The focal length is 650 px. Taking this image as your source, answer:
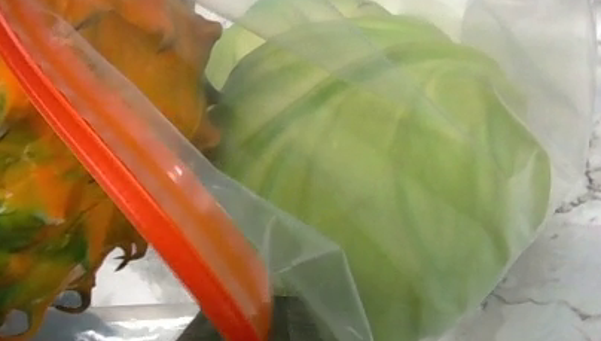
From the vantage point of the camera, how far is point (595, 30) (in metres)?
0.294

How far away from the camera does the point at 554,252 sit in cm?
26.9

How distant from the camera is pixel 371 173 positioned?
20.7 cm

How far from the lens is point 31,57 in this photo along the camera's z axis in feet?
0.361

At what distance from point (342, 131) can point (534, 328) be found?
4.95 inches

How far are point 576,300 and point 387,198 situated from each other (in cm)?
10.5

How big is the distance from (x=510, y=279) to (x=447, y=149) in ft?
0.294

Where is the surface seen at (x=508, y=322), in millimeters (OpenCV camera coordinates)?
(88, 64, 269)

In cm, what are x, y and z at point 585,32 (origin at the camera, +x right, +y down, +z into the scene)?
(12.7, -6.1, 29.6)

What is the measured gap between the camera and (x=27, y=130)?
0.137 metres

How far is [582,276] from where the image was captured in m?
0.259

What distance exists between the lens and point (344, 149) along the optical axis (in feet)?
0.674

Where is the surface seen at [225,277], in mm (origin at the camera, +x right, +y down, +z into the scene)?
(-13, 19, 112)

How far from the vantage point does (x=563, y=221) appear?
27.2 centimetres

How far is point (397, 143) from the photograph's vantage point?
0.210m
